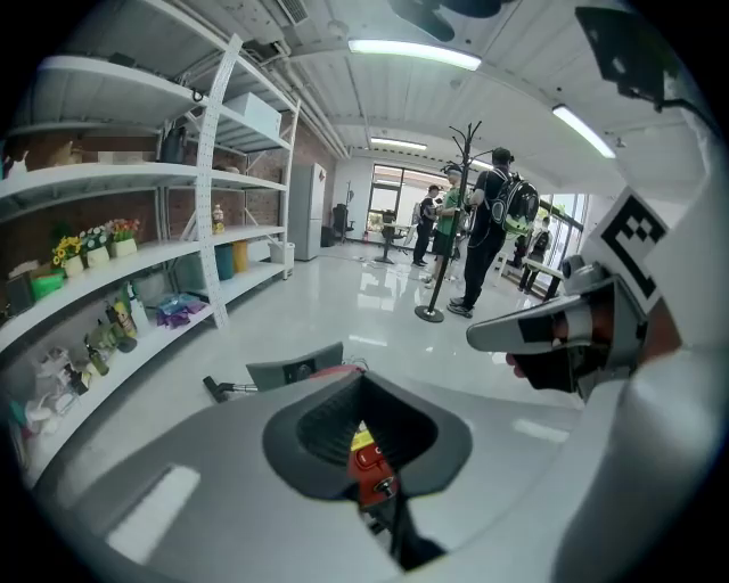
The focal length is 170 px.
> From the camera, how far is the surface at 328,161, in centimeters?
367.2 cm, roughly.
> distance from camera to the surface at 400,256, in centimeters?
Maybe 387.0 cm.
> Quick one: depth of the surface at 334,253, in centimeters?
About 329.9 cm from the camera.
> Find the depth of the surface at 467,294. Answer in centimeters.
I'd say 161.4 cm.
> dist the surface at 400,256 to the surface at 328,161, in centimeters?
approx 303.6 cm
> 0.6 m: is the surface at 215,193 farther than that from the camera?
Yep.
